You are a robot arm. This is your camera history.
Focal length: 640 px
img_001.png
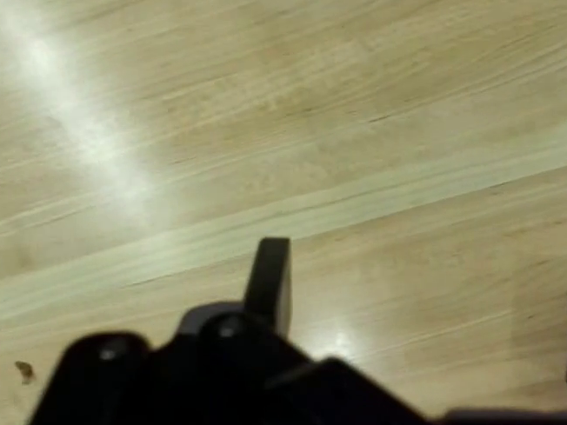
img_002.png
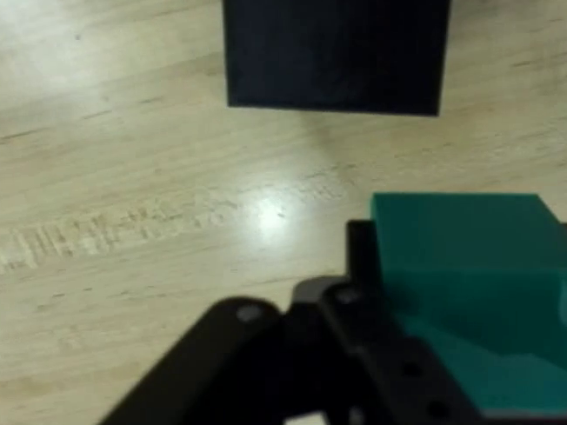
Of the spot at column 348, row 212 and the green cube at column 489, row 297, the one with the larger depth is the spot at column 348, row 212.
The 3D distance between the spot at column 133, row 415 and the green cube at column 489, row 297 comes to 2.9 in.
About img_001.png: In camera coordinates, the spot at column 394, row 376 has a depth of 16.1 in.
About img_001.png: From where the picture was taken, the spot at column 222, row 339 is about 4.4 in away.
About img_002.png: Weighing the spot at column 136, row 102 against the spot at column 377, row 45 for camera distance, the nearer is the spot at column 377, row 45.
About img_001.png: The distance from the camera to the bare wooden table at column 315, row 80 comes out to 14.2 in.
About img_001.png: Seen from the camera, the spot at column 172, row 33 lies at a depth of 14.5 in.
